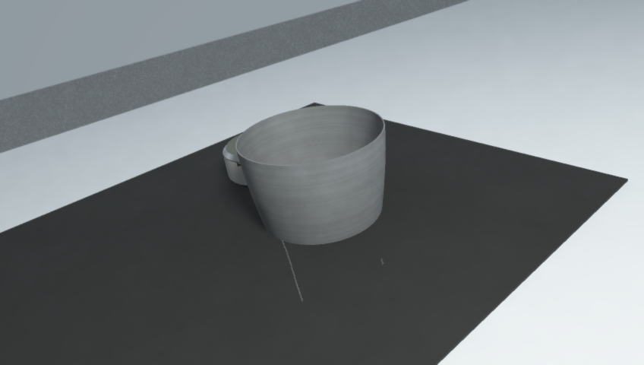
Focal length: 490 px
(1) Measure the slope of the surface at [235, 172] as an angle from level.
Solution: 89 degrees.
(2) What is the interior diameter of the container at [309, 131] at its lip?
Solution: 4.8 inches.
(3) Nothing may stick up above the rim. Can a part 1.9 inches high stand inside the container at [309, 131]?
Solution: Yes.
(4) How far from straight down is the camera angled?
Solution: 62 degrees.
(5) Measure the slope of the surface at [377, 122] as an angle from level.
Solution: 88 degrees.
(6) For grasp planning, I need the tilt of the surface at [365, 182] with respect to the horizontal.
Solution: 84 degrees.
